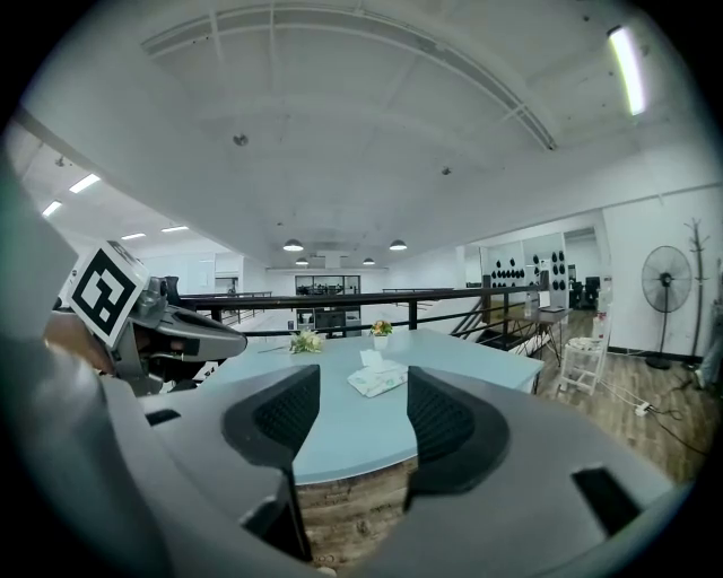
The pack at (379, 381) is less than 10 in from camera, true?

No.

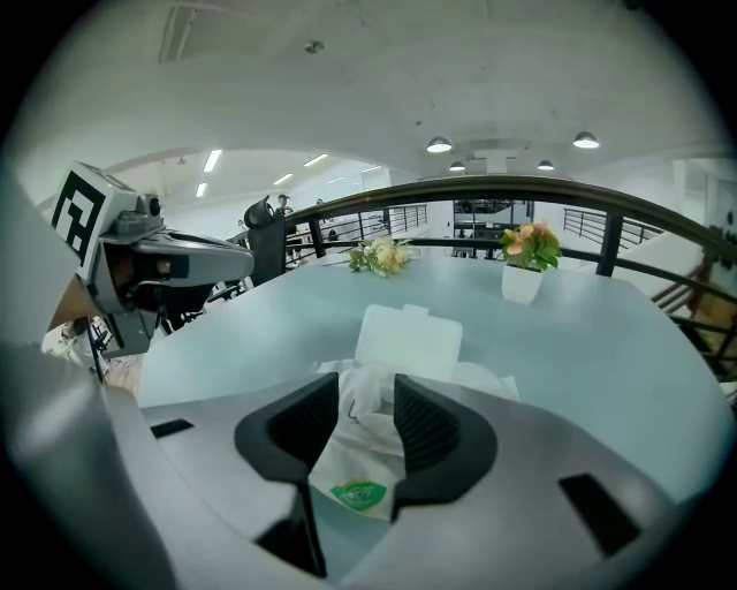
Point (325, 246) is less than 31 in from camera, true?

No.

